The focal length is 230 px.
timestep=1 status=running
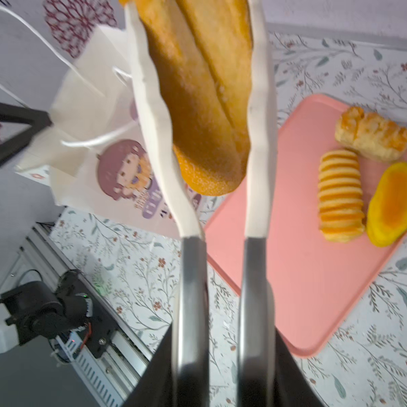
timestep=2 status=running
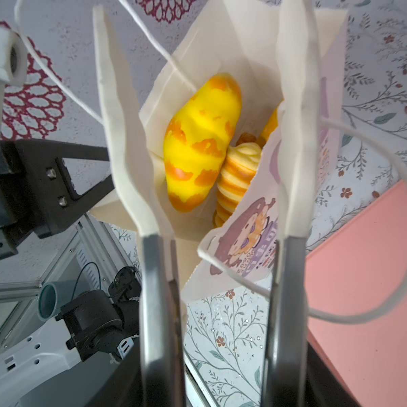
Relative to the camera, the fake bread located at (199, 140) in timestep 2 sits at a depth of two hundred eight millimetres.
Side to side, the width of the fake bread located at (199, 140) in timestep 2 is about fifty-nine millimetres.
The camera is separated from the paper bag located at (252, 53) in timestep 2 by two hundred fifteen millimetres.
